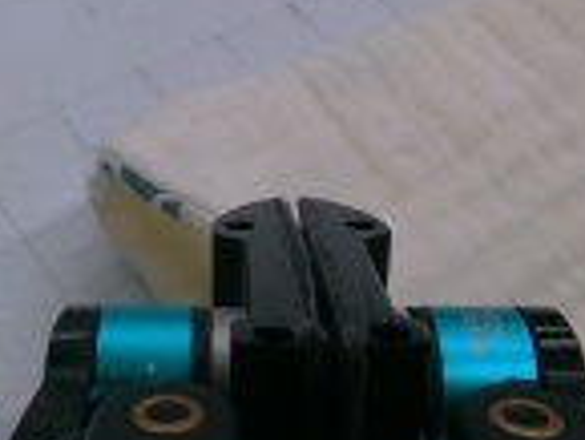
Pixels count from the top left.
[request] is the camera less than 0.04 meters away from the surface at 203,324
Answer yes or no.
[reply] no
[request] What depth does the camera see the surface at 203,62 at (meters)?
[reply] approx. 0.181 meters
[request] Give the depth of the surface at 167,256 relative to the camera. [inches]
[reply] approx. 5.3 inches
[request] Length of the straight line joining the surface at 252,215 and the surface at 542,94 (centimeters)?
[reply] approx. 10.5 centimeters
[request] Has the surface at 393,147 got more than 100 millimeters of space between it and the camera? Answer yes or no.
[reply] yes
